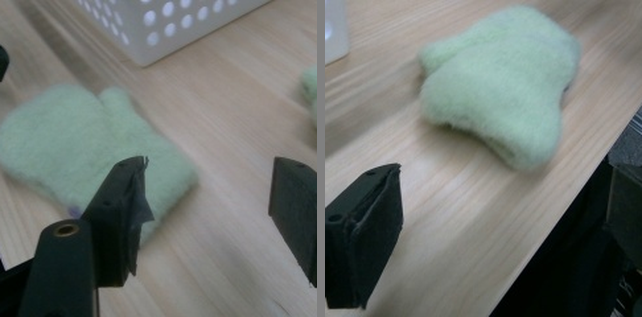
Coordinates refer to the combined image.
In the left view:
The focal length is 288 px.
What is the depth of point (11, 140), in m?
0.159
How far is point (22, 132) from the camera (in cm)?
16.0
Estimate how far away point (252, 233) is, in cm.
14.6
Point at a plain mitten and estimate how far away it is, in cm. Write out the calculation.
Location: (87, 148)
Edge pixels: (58, 201), (135, 110)
Span in the image = √((135 - 58)² + (201 - 110)²) = 119 px
Actual span ≈ 6.6 cm
Depth = focal length · actual span / span in the image = 288 · 6.6 / 119 = 16.0 cm
